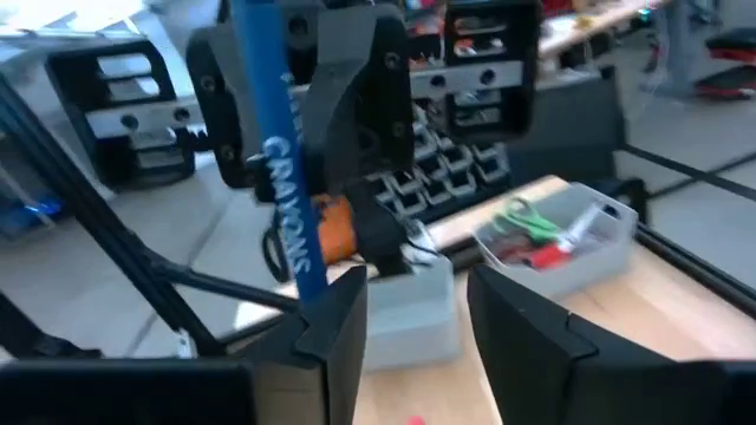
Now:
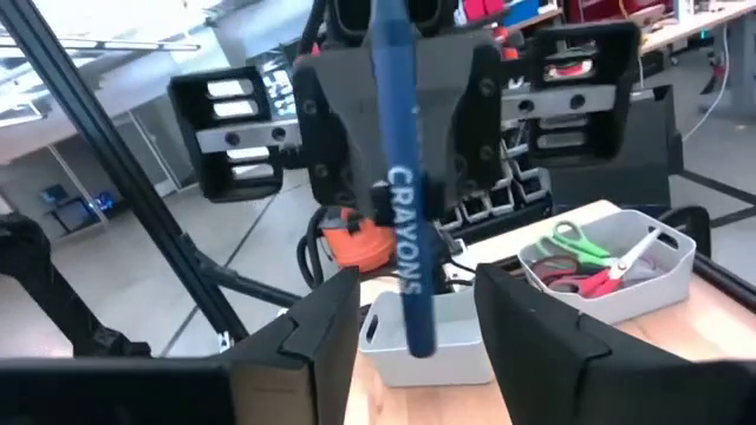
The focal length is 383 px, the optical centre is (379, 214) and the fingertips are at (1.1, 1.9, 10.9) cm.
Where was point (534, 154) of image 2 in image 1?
[453, 131]
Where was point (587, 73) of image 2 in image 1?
[499, 49]
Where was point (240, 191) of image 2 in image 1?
[146, 179]
